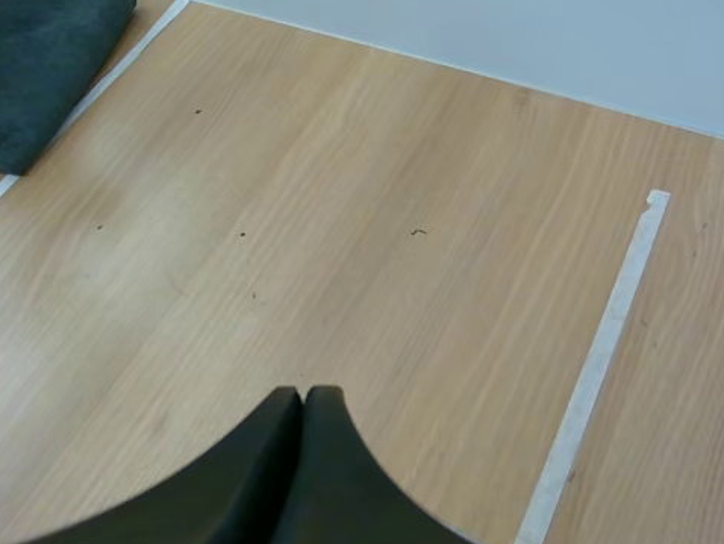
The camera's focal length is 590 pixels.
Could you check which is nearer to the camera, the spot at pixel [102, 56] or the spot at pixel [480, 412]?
spot at pixel [480, 412]

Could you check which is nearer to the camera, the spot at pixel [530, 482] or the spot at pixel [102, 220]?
spot at pixel [530, 482]

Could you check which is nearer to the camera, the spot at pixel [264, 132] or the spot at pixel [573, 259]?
spot at pixel [573, 259]

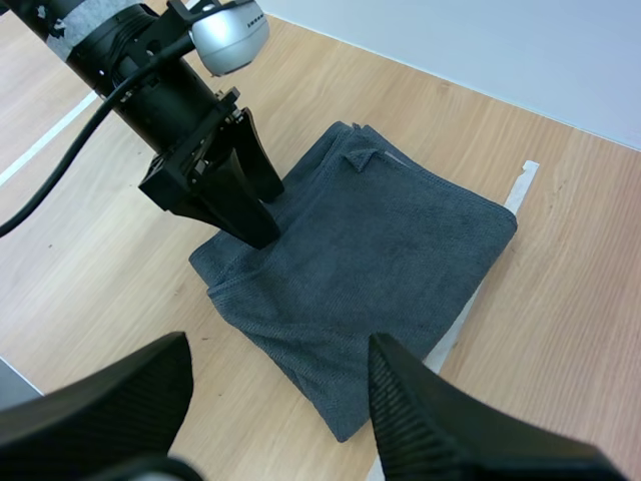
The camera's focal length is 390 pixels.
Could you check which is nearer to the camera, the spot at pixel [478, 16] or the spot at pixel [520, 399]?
spot at pixel [520, 399]

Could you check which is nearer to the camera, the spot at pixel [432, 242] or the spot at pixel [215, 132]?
spot at pixel [215, 132]

